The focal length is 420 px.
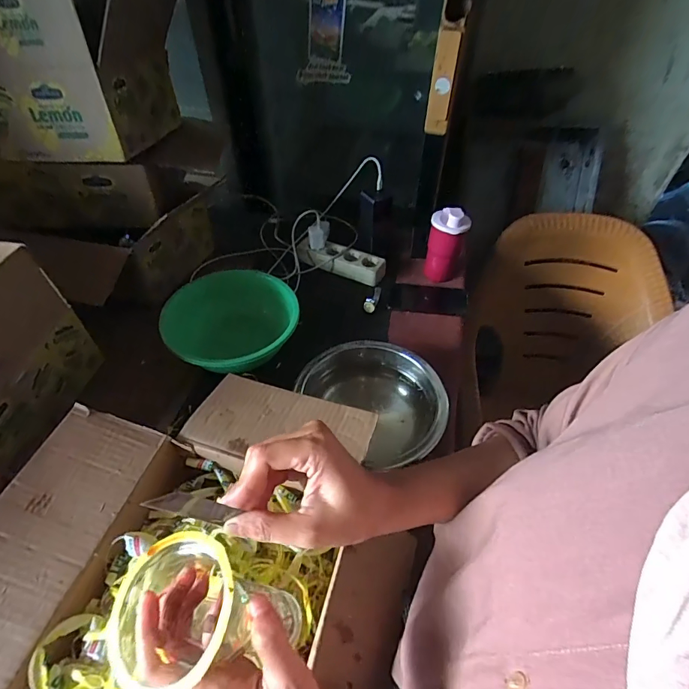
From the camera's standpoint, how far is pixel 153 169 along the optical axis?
0.74 meters

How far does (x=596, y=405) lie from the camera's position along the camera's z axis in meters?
0.28

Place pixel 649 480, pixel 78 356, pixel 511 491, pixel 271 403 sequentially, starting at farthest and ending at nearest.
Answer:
1. pixel 78 356
2. pixel 271 403
3. pixel 511 491
4. pixel 649 480

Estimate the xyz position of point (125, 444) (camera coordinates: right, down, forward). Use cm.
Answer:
(-25.7, 11.8, 49.5)

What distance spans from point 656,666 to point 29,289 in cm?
72.2

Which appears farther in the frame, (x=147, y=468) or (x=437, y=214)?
(x=437, y=214)

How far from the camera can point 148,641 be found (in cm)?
22.6

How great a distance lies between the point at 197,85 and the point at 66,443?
844 mm

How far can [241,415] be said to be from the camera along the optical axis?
0.55 metres

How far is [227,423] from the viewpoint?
53.5 cm

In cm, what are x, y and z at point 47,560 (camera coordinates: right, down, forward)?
(-29.2, 21.2, 41.4)

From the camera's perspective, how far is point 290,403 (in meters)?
0.56

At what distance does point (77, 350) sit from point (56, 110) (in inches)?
14.40

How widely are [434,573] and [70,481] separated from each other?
15.48 inches

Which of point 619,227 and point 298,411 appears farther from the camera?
point 619,227

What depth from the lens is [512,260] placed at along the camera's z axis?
1103 mm

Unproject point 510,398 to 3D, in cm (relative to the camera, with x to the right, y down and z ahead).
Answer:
(49.3, 15.9, 124.8)

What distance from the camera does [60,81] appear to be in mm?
610

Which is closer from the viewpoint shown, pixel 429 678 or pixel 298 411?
pixel 429 678

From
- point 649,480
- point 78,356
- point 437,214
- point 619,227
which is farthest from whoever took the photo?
point 619,227

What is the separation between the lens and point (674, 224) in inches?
76.20

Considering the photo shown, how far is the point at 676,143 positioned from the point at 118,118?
1.88m

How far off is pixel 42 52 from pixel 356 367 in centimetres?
64.1
